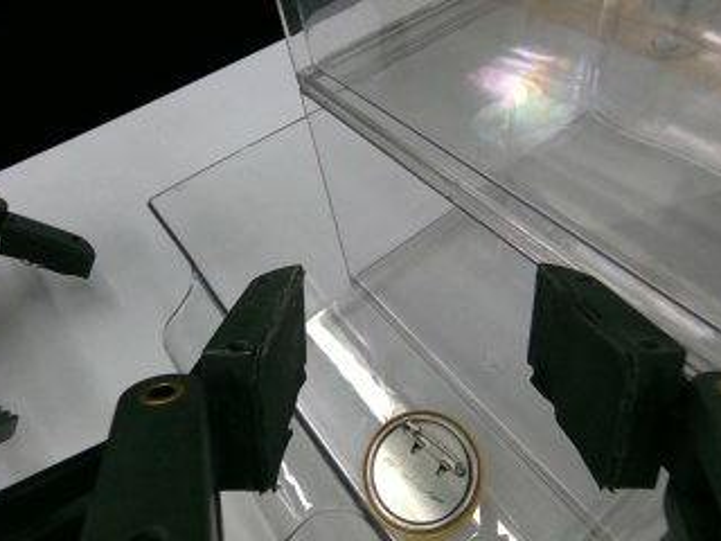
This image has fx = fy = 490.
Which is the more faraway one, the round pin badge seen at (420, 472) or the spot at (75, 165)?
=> spot at (75, 165)
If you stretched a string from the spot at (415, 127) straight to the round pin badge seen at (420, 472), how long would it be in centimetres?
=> 13.1
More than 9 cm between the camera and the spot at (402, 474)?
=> Yes
